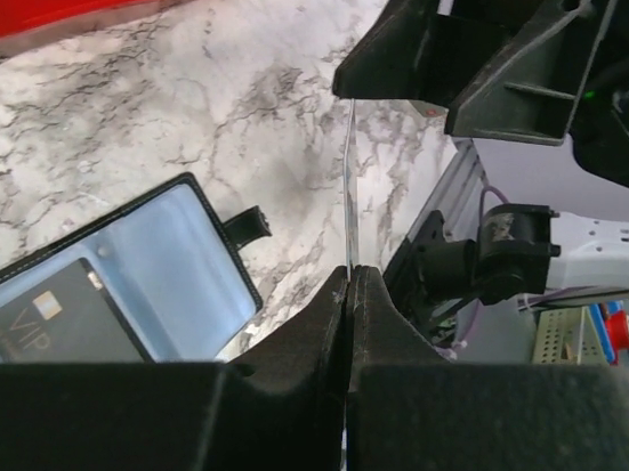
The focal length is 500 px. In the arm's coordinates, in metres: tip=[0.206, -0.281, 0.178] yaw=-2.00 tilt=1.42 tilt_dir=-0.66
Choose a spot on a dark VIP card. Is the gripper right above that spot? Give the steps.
Dark VIP card: at (57, 325)
Going straight down, the gripper lands at: (72, 332)
Offset right in the picture ≈ -0.006 m
Offset up in the picture ≈ 0.002 m
Picture right, in the arm's axes = (cos(yaw), sin(yaw)) = (cos(-2.00), sin(-2.00)) = (-0.416, -0.909)
Picture up, in the arm's axes = (-sin(yaw), cos(yaw)) = (0.909, -0.416)
Move = offset right × picture right + offset up × picture up = -0.006 × (-0.416, -0.909) + 0.002 × (0.909, -0.416) = (0.004, 0.005) m
Target = tip + move = (0.206, -0.281) + (0.004, 0.005) = (0.210, -0.276) m
Distance to move = √(0.004² + 0.005²) = 0.006 m
Lined up (within 0.02 m)? 0.006 < 0.02, so yes
